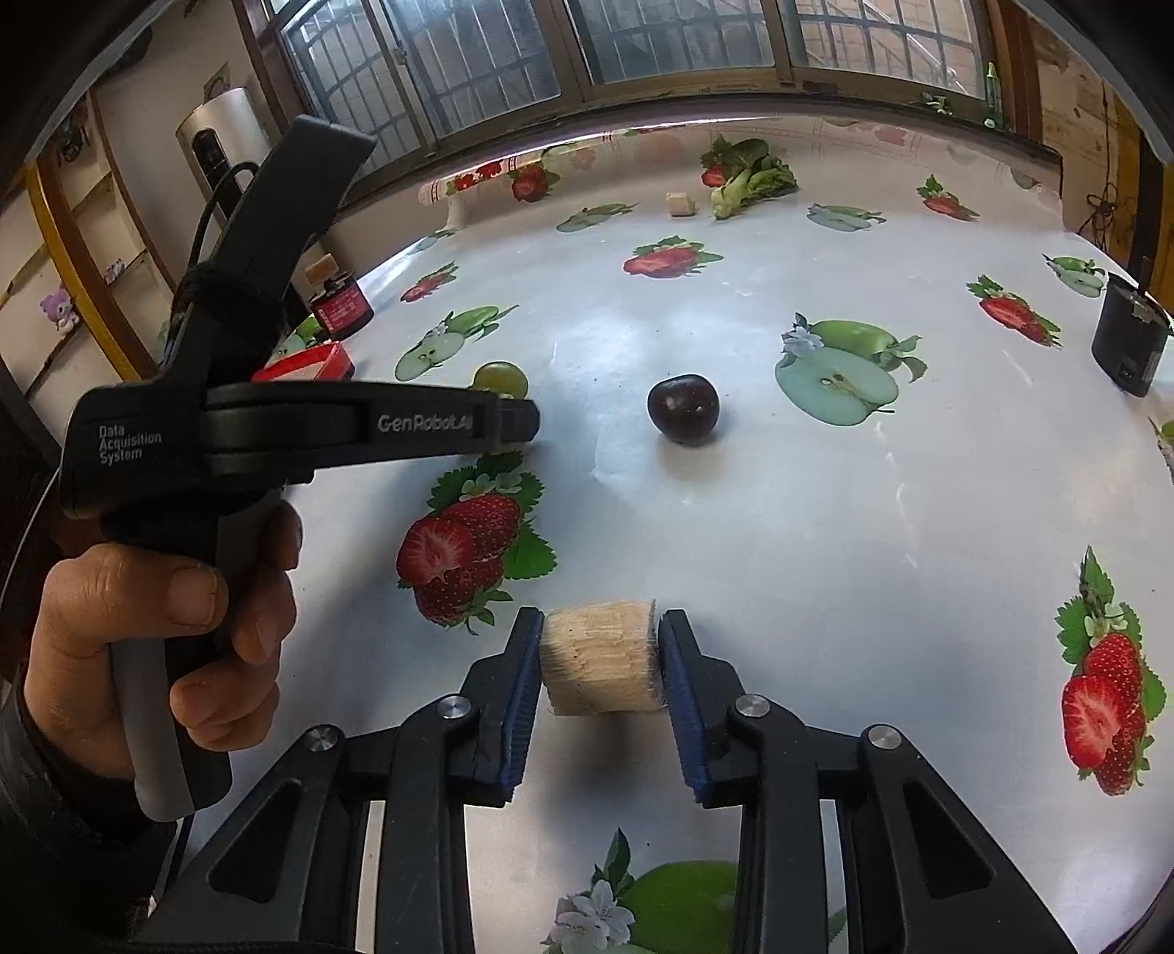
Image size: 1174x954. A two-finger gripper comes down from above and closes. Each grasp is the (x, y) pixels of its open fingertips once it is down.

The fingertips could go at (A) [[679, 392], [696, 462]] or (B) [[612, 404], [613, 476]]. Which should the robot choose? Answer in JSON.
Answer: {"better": "A", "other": "misses"}

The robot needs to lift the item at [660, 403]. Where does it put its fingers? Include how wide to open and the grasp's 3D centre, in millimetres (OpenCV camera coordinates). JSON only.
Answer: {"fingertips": [[637, 392], [746, 460]], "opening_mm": 65, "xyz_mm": [36, -34, 182]}

